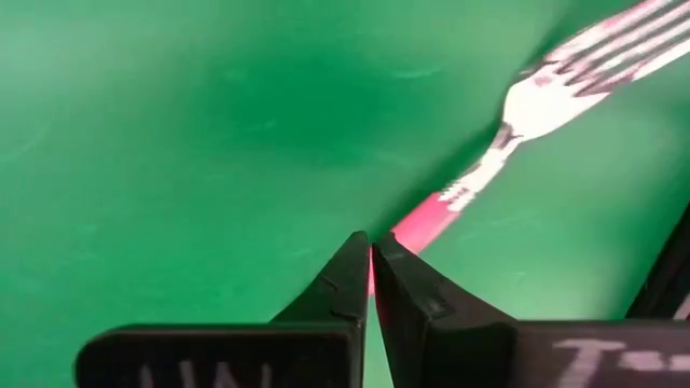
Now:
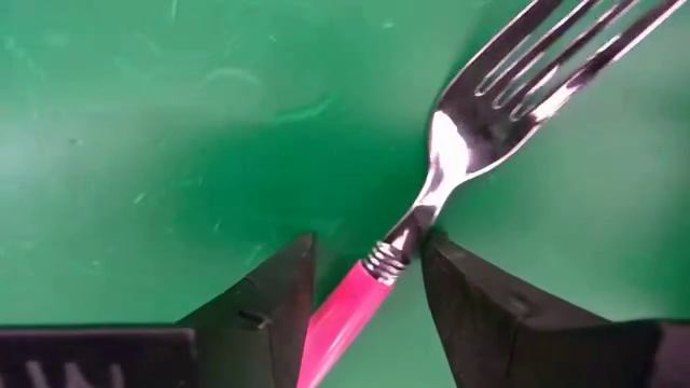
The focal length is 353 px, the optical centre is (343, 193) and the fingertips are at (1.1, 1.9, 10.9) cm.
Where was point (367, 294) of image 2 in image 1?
[438, 217]
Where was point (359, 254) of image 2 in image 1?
[433, 189]
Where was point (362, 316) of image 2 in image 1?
[434, 232]
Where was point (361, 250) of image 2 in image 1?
[435, 186]
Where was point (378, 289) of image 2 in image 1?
[448, 214]
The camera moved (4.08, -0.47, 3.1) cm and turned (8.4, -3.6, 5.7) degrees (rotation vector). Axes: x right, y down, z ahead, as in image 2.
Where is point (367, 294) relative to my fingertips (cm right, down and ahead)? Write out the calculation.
Match in image 1: (438, 217)
Lens distortion: small
With the camera's turn undone = (438, 217) rotated by (-8.4, 3.6, -5.7) degrees = (469, 260)
Parallax in x = 469 − 367 = 102 px
Pixels from centre = 469 − 343 = 126 px
Depth = (focal length × move right − pixels from centre × move ahead) / parallax = (353 × 4.08 − 126 × 3.1) / 102 = (1440.24 − 390.6) / 102 = 1049.64 / 102 = 10.3 cm
Right of the camera = (x − centre x) × depth / focal length = (367 − 343) × 10.3 / 353 = 0.7 cm
Down from the camera = (y − centre y) × depth / focal length = (294 − 193) × 10.3 / 353 = 2.9 cm
Offset = (right, down, depth) − fingertips = (0.7, 2.9, 10.3) − (1.1, 1.9, 10.9) = (-0.4, 1.0, -0.6) cm
Would closing now pinch that exact spot? yes
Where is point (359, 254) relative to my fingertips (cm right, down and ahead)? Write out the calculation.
Match in image 1: (433, 189)
Lens distortion: small
With the camera's turn undone = (433, 189) rotated by (-8.4, 3.6, -5.7) degrees = (460, 231)
Parallax in x = 460 − 359 = 101 px
Pixels from centre = 460 − 343 = 117 px
Depth = (focal length × move right − pixels from centre × move ahead) / parallax = (353 × 4.08 − 117 × 3.1) / 101 = (1440.24 − 362.7) / 101 = 1077.54 / 101 = 10.7 cm
Right of the camera = (x − centre x) × depth / focal length = (359 − 343) × 10.7 / 353 = 0.5 cm
Down from the camera = (y − centre y) × depth / focal length = (254 − 193) × 10.7 / 353 = 1.8 cm
Offset = (right, down, depth) − fingertips = (0.5, 1.8, 10.7) − (1.1, 1.9, 10.9) = (-0.6, -0.1, -0.2) cm
Would closing now pinch that exact spot? yes
